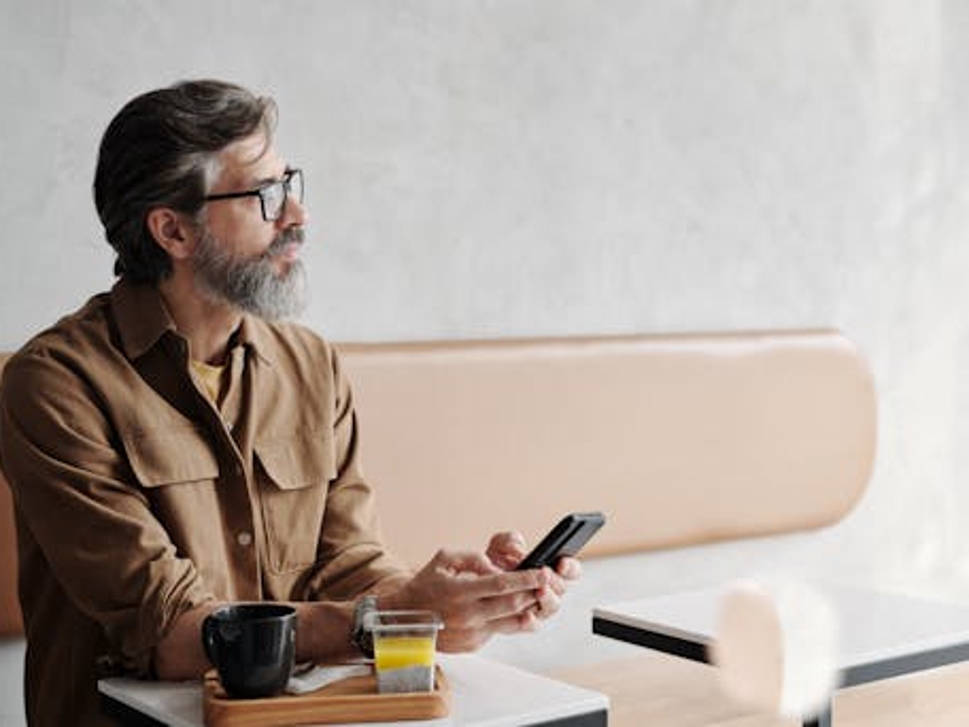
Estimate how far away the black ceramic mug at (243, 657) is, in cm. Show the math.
Edge pixels: (248, 603), (248, 699)
Physical size ≈ 8.3 cm
Size in pixels = 699 - 603 = 96 px
Focal length ≈ 2260 px
Depth = focal length × physical size / size in pixels = 2260 × 8.3 / 96 = 195.4 cm
